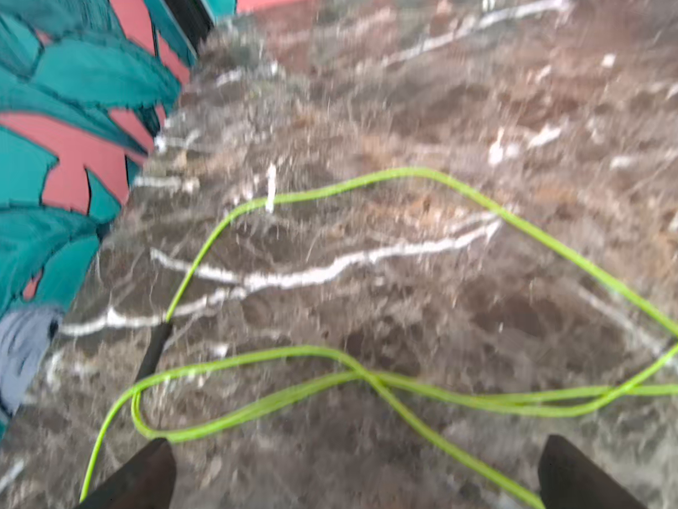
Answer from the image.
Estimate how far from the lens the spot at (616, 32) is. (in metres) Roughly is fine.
0.24 m
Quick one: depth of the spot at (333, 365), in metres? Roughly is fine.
0.18 m
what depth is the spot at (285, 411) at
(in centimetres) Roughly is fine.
18 cm
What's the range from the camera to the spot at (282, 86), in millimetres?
321 mm
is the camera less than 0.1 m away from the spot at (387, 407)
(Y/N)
N
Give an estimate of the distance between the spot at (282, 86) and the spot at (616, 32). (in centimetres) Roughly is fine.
25 cm
